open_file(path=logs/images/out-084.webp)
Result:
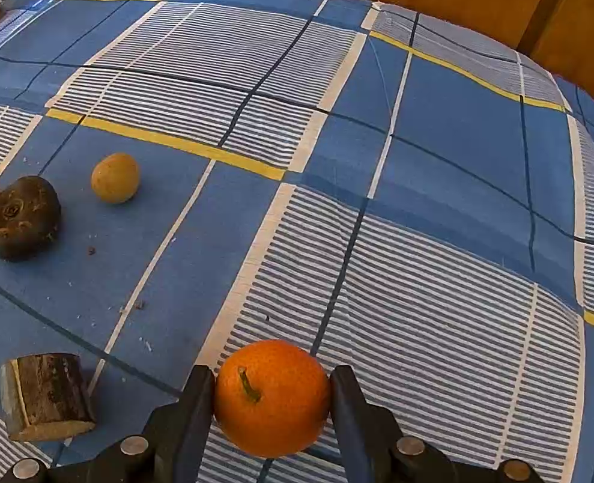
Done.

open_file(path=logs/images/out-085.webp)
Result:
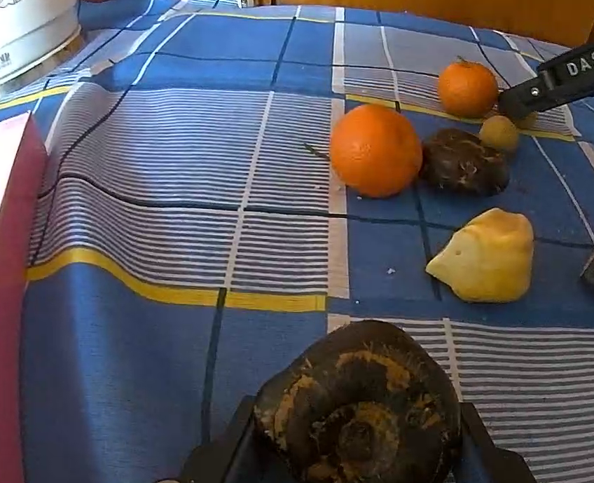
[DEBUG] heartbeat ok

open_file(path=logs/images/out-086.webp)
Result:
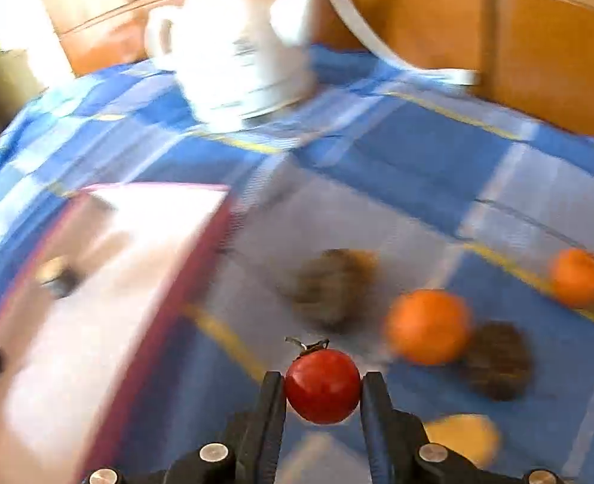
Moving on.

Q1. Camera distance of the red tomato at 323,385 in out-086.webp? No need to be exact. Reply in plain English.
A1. 107 mm or so.

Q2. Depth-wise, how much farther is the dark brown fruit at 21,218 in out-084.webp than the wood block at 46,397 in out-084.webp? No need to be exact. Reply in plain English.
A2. 40 mm farther.

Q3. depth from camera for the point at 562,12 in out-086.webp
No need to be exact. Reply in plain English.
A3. It's about 246 mm away.

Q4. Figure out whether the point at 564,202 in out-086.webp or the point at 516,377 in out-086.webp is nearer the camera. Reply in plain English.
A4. That's the point at 516,377 in out-086.webp.

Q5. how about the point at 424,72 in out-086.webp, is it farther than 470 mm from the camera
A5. nope

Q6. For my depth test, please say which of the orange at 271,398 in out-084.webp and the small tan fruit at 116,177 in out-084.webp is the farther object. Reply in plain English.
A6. The small tan fruit.

